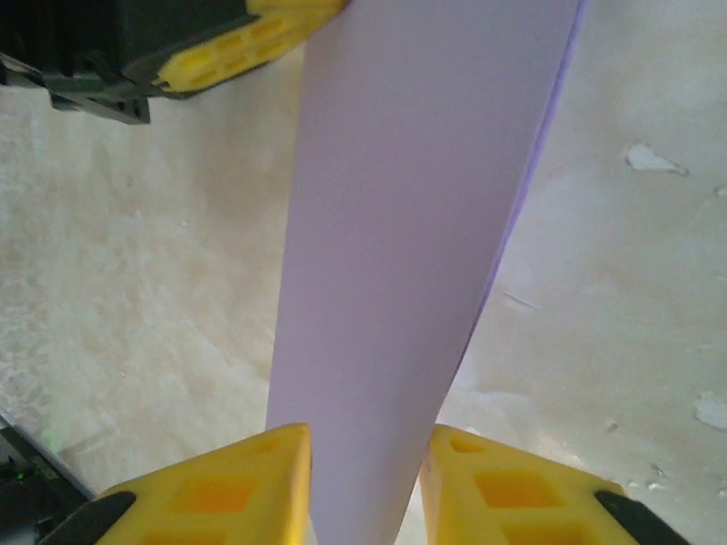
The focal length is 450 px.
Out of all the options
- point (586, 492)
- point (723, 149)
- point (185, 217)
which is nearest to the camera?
point (586, 492)

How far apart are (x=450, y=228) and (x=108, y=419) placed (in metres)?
0.251

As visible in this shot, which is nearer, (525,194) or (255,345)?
(525,194)

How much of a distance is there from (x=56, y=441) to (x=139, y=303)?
0.584 ft

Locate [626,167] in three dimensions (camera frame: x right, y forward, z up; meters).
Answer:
(0.058, 0.098, 0.024)

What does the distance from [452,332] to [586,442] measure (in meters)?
0.042

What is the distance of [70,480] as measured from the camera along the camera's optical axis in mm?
316

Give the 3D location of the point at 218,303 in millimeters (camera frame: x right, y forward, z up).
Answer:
(-63, 193, -11)

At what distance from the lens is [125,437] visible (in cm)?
25.6

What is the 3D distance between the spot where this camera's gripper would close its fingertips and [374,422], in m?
0.051

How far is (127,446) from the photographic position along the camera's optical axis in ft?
0.837

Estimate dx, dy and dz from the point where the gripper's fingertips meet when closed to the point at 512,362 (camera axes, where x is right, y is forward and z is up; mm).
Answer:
(38, 23, 13)

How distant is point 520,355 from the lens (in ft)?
0.377

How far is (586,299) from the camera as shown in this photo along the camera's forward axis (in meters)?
0.105

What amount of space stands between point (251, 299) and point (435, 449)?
0.388 ft

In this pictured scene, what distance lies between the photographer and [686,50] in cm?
9.0

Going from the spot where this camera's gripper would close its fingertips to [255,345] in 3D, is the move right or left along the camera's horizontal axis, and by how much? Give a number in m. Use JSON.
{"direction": "left", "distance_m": 0.044}

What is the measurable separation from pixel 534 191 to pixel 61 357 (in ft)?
1.085

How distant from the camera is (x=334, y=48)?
0.473 ft

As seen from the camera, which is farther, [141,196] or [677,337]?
[141,196]

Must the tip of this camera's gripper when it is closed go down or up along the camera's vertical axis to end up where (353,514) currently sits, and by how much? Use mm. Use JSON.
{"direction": "down", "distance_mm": 45}

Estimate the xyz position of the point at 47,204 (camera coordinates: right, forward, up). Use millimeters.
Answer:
(-221, 309, 51)

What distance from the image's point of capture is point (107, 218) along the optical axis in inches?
9.91

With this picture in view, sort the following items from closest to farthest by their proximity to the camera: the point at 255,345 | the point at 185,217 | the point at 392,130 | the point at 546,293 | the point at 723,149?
the point at 723,149 < the point at 546,293 < the point at 392,130 < the point at 255,345 < the point at 185,217

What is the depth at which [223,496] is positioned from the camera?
71 mm

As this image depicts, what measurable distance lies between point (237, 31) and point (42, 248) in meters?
0.284

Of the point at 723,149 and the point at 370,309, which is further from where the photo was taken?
the point at 370,309
